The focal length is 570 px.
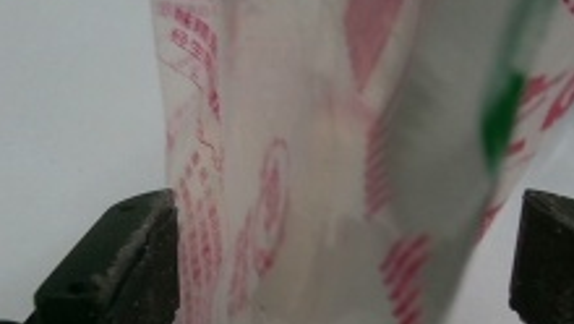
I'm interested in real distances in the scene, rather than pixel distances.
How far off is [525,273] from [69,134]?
22.2cm

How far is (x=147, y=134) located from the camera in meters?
0.26

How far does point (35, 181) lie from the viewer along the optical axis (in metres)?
0.24

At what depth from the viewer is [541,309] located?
91mm

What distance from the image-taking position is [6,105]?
278mm

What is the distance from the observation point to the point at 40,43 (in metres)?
0.32

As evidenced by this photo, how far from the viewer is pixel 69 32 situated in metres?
0.32

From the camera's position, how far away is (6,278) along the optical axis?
207 millimetres

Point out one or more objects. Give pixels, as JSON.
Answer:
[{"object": "bag", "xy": [358, 116]}]

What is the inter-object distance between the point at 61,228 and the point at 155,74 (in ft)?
0.34

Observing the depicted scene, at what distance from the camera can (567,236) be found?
0.278ft

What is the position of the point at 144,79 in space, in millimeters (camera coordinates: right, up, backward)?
(-72, 42, -293)

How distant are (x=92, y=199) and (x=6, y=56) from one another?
12.3 cm

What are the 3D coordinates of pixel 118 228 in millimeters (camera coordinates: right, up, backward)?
(-25, -10, -86)

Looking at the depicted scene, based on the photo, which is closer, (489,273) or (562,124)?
(489,273)

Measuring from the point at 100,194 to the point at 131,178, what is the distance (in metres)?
0.01
